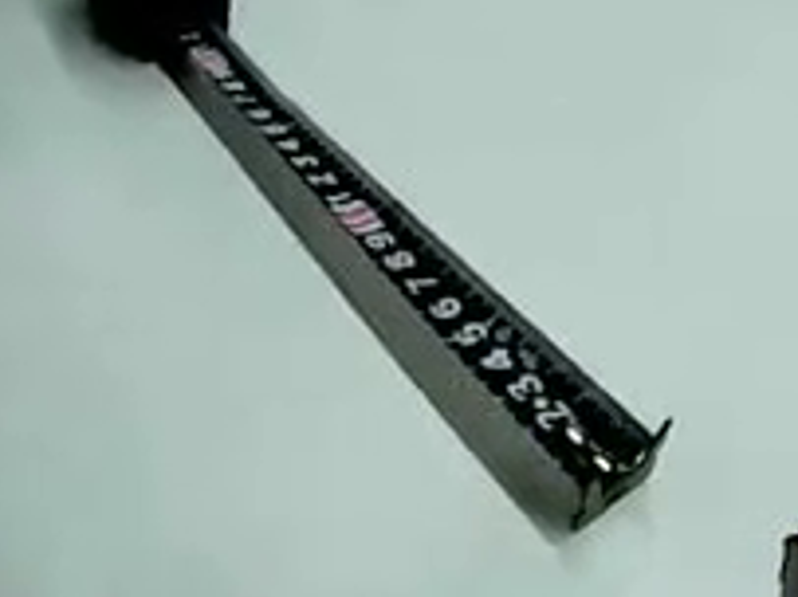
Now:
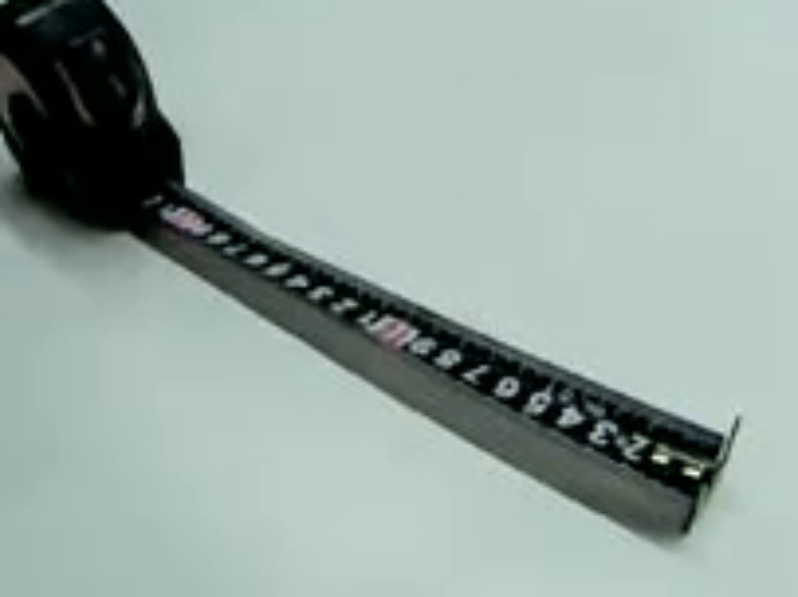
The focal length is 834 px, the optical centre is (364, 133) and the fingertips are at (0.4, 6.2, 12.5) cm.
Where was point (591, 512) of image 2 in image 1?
[488, 475]
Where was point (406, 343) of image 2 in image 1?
[365, 233]
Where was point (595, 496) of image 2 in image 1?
[498, 458]
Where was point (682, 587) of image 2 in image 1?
[561, 585]
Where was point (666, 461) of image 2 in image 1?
[579, 441]
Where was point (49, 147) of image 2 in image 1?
out of view
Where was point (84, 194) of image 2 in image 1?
[116, 15]
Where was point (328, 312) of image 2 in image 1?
[305, 182]
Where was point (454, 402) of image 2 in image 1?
[388, 310]
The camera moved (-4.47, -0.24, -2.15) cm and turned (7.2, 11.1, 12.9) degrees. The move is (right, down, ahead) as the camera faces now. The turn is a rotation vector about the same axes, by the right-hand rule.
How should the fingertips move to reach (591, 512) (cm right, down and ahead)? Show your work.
Match in image 1: (488, 475)
Lens distortion: too large to triangulate
Estimated depth ~ 19.2 cm
Right of the camera ~ 5.8 cm
Down from the camera ~ 9.7 cm
From the fingertips = (right, down, depth) - fingertips = (5.8, 9.7, 19.2) - (0.4, 6.2, 12.5) = (5.4, 3.5, 6.7) cm
Between the fingers? no
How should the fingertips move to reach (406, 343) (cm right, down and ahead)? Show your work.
Match in image 1: (365, 233)
Lens distortion: small
With the camera's turn undone = (365, 233) rotated by (-7.2, -11.1, -12.9) degrees = (236, 359)
Disparity in x = 236 - 406 = -170 px
Pixels from centre = 236 - 364 = -128 px
Depth = (focal length * move right - pixels from centre * move ahead) / disparity = (834 * (-4.47) - (-128) * (-2.15)) / (-170) = (-3727.98 - 275.2) / (-170) = -4003.18 / (-170) = 23.5 cm
Right of the camera ~ 1.2 cm
Down from the camera ~ 6.1 cm
From the fingertips = (right, down, depth) - fingertips = (1.2, 6.1, 23.5) - (0.4, 6.2, 12.5) = (0.8, -0.1, 11.0) cm
Between the fingers? no
